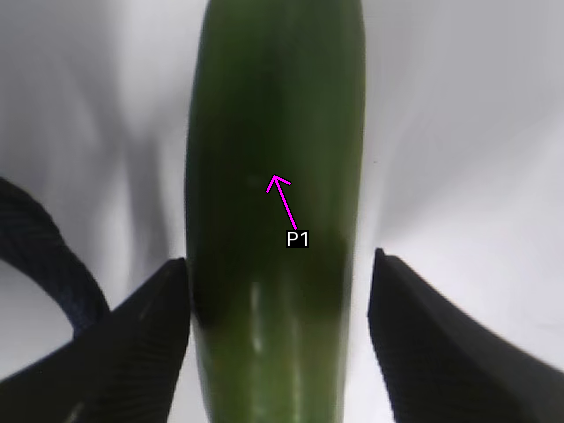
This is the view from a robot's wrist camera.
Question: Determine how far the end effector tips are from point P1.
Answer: 1.4in

